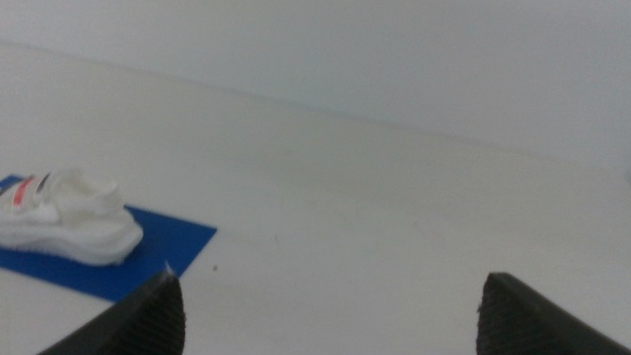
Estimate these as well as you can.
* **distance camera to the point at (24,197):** 34.6 cm
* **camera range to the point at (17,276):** 33.4 cm
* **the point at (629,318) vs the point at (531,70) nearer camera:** the point at (629,318)
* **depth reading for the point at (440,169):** 56.5 cm
